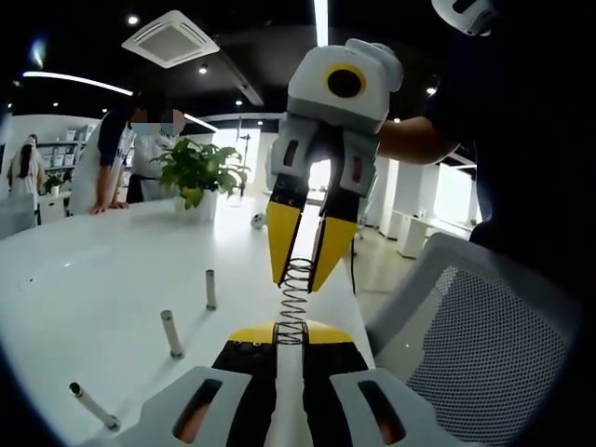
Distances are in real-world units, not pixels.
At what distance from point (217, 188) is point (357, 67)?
2.265 ft

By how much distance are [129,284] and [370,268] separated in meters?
2.678

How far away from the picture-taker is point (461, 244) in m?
0.173

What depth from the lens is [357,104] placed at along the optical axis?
4.41 inches

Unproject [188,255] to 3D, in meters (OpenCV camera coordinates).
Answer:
(-0.235, 0.055, 0.395)

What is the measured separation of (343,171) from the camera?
12.8 centimetres

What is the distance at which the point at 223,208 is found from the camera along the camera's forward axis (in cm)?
107.3

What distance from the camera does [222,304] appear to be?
0.254 m

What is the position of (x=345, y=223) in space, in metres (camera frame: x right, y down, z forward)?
(0.031, -0.005, 0.116)

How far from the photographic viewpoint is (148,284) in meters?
0.252

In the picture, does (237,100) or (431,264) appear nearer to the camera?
(431,264)

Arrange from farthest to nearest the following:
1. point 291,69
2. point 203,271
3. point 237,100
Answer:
point 237,100, point 291,69, point 203,271

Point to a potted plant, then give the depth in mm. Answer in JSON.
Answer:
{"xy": [198, 178], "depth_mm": 620}

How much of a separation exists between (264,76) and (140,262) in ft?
12.870

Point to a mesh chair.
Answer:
(483,345)

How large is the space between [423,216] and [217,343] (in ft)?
12.564

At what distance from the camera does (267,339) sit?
0.276 feet

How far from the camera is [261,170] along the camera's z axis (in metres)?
4.618

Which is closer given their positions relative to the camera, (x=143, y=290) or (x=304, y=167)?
(x=304, y=167)
